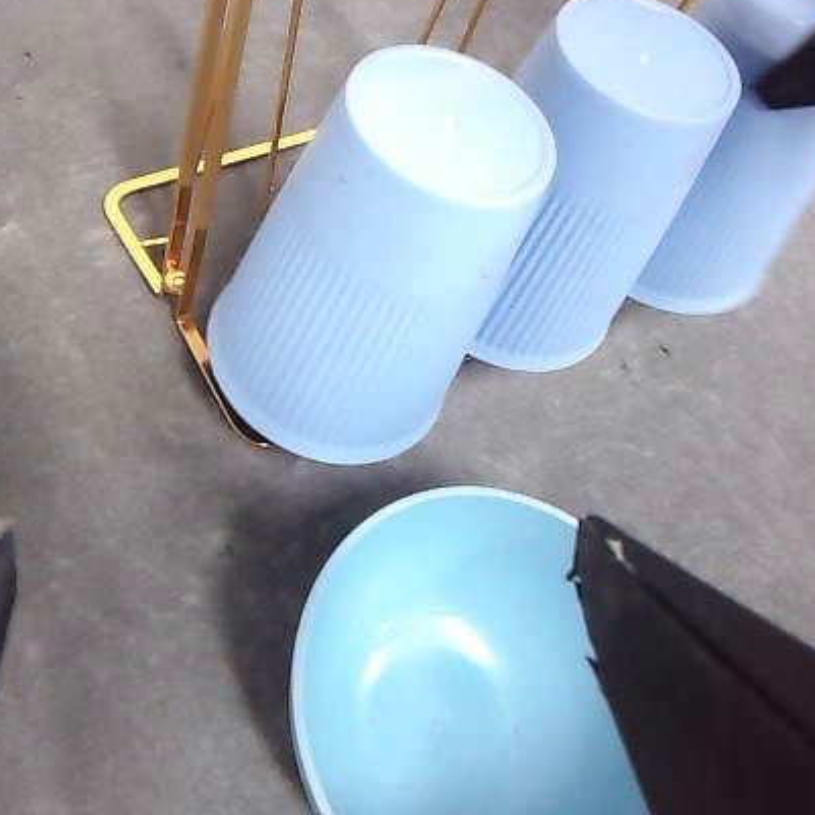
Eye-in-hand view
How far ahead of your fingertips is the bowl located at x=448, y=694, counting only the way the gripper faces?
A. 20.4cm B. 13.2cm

B

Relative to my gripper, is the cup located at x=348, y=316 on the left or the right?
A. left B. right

B

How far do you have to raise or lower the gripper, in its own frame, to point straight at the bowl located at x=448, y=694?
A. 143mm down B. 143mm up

A

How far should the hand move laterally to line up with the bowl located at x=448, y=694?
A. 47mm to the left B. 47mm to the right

B

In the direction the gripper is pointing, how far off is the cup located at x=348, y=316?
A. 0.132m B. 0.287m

A

